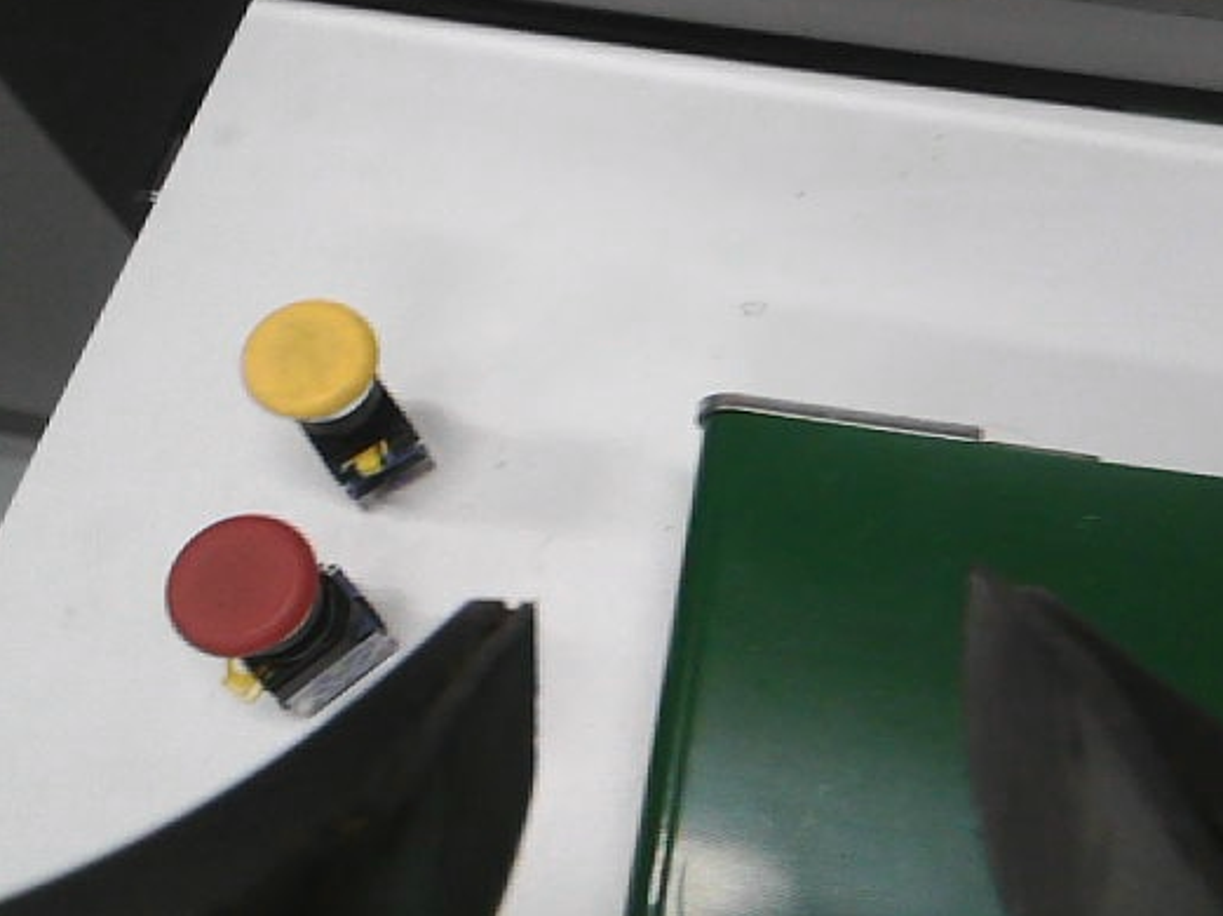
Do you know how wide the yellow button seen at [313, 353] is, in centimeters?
3.6 centimeters wide.
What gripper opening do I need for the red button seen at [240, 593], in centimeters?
About 3.7 centimeters across.
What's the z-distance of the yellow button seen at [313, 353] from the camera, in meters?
0.328 meters.
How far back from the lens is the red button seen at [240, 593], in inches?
I'd say 11.7 inches.
